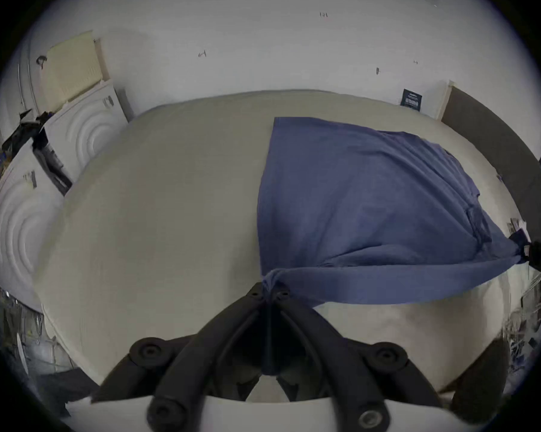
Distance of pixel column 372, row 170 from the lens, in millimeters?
around 266 millimeters
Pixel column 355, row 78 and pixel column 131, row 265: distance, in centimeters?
around 117 centimeters
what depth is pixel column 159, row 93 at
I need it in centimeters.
around 72 centimeters
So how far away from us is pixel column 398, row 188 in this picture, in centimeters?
around 24 centimeters
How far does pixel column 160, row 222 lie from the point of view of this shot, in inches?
around 9 inches
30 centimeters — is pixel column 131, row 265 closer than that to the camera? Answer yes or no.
yes
